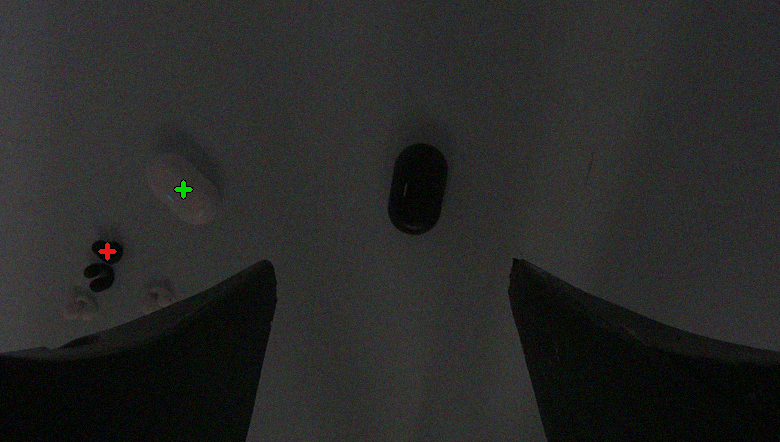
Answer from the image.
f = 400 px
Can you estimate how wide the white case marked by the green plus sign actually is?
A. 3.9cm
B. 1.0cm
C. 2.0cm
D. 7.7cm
A
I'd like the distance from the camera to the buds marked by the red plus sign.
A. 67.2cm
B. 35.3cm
B
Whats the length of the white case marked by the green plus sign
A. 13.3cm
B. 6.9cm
B
